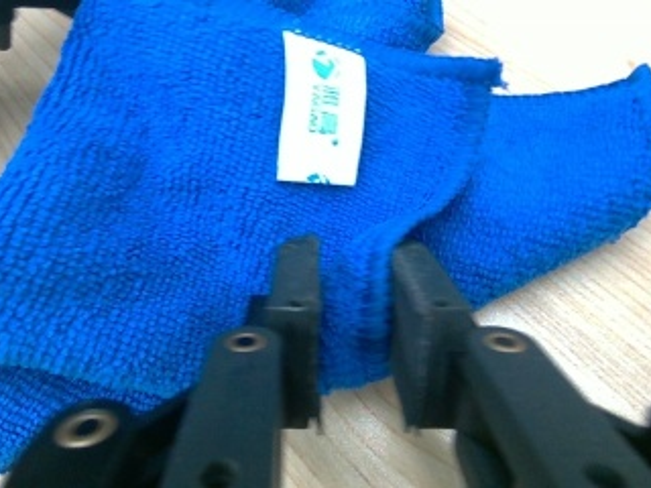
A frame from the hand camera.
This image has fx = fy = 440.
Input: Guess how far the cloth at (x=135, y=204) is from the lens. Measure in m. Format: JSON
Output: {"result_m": 0.085}
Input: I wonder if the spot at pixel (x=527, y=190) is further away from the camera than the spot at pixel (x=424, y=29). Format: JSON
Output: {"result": false}
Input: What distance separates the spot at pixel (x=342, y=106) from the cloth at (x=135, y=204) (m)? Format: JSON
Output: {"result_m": 0.049}
